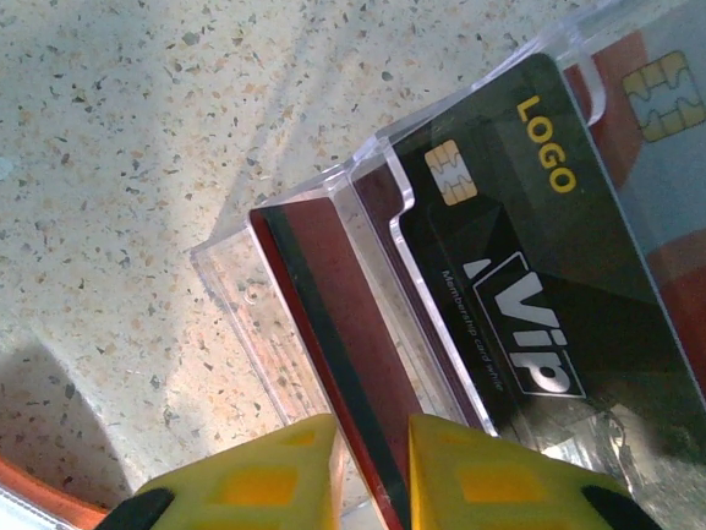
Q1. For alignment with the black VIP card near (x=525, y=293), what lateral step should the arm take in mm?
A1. 26 to the right

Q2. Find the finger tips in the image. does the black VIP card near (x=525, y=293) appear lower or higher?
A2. higher

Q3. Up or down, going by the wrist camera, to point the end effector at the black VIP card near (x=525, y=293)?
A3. up

